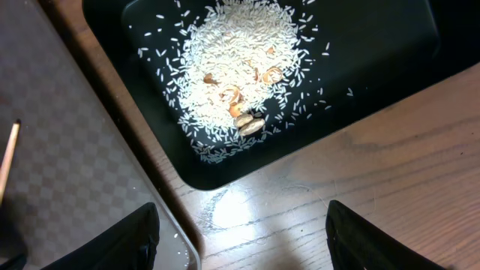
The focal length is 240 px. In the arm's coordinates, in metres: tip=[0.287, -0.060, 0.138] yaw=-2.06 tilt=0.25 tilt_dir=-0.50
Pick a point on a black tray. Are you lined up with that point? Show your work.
Black tray: at (403, 41)
Spot straight below the gripper: (238, 142)
Offset right in the image ≈ 0.150 m
Offset up in the image ≈ 0.095 m
Image right, in the arm's axes = (cos(yaw), sin(yaw)) = (cos(-2.06), sin(-2.06)) = (-0.470, -0.883)
Image up, in the arm's axes = (-sin(yaw), cos(yaw)) = (0.883, -0.470)
Move = offset right × image right + offset up × image up = 0.150 × (-0.470, -0.883) + 0.095 × (0.883, -0.470) = (0.013, -0.177) m
Target = tip + move = (0.287, -0.060) + (0.013, -0.177) = (0.300, -0.237) m
Length of the move = √(0.013² + (-0.177)²) = 0.177 m
Lined up (within 0.02 m)? 0.177 ≥ 0.02, so no
